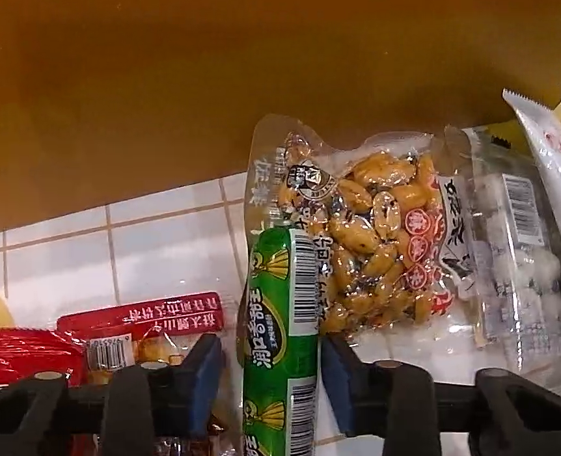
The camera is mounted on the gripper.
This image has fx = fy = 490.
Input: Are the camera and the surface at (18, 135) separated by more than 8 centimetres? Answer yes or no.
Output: yes
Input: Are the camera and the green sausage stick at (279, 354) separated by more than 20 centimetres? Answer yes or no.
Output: no
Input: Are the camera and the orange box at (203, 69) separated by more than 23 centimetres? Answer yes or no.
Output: no
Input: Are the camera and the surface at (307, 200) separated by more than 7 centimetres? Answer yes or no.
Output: yes
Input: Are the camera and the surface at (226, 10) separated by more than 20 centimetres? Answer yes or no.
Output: no
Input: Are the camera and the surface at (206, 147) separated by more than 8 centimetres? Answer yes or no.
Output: yes
